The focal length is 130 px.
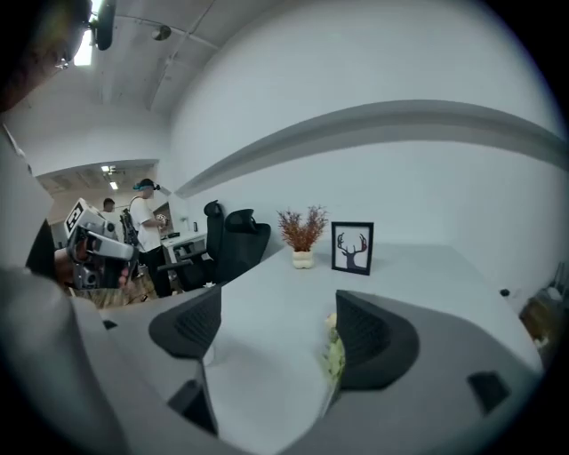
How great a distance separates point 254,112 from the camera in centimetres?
76.5

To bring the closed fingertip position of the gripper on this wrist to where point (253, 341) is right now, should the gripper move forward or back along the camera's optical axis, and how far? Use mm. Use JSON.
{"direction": "forward", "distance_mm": 149}

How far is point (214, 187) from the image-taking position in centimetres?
145.3

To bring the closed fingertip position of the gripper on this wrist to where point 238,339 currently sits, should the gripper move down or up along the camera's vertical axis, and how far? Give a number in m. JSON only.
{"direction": "down", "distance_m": 0.223}

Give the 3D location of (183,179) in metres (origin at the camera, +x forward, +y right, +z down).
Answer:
(1.573, -1.318, -0.658)

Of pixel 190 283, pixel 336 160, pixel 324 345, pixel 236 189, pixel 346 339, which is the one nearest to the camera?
pixel 346 339

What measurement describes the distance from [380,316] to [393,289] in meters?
0.455

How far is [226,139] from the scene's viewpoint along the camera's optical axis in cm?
96.4

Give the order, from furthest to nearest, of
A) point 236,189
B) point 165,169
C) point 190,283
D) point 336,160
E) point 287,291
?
point 165,169 → point 236,189 → point 190,283 → point 336,160 → point 287,291

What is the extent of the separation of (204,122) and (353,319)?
5.726 ft

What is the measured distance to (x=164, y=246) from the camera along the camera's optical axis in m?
1.325

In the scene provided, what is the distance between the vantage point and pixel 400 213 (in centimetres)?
58.4

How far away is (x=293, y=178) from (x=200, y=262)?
104.0 cm

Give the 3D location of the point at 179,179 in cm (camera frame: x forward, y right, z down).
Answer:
(168.1, -149.5, -69.9)

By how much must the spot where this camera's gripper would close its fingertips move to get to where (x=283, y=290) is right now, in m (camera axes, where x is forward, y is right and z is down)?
(0.337, 0.022, 0.170)

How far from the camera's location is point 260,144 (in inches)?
34.23

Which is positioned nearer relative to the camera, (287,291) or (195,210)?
(287,291)

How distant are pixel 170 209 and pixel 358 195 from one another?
9.686 ft

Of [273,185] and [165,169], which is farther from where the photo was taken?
[165,169]

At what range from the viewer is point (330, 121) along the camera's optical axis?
0.616 meters

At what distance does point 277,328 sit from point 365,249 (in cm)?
38.4

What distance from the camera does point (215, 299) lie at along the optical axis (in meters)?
0.074

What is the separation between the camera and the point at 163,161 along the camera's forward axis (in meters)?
1.752

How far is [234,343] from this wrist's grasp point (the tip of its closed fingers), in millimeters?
285

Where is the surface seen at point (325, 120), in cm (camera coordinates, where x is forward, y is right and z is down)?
(60.9, 26.0, -59.0)

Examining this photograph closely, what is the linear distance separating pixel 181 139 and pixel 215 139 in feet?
3.267

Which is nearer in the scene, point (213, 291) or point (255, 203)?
point (213, 291)
